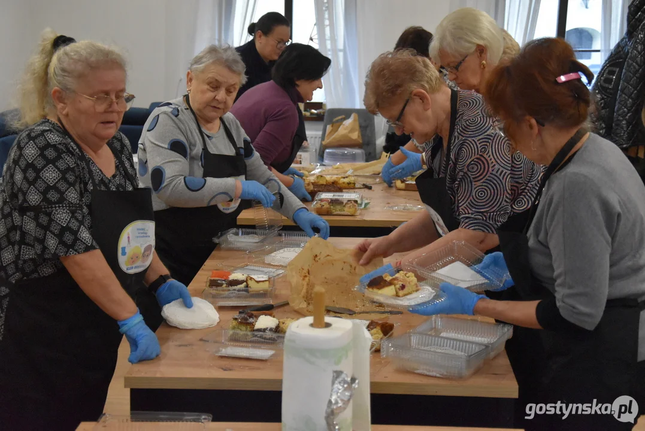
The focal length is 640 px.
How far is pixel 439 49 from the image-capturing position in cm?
307

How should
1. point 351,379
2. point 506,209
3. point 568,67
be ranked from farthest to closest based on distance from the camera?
1. point 506,209
2. point 568,67
3. point 351,379

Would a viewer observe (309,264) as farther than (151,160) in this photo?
No

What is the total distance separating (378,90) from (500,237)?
708 millimetres

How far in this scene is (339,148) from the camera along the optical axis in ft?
22.6

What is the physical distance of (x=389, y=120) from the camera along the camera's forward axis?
2.28m

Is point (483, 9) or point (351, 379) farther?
point (483, 9)

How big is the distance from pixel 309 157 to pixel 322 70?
1.70 metres

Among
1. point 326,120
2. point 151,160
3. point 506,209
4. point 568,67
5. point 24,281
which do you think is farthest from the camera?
point 326,120

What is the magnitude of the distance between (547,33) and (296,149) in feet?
17.0

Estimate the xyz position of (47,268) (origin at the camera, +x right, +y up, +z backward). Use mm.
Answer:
(-774, -149, -1809)

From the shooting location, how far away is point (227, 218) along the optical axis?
2980 mm

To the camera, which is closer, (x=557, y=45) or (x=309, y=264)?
(x=557, y=45)

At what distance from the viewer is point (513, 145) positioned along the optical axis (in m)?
1.68

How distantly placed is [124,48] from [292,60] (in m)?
1.77

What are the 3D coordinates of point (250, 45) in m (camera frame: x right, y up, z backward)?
(-0.58, 1.36, -5.16)

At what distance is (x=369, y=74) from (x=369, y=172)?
276 cm

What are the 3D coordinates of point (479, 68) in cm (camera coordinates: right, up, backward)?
(73, 68, -299)

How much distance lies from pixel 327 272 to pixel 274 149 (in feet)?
5.30

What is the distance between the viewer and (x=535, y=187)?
2229mm

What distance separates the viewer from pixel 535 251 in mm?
1688

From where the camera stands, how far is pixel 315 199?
376 cm

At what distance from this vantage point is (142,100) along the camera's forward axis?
809cm
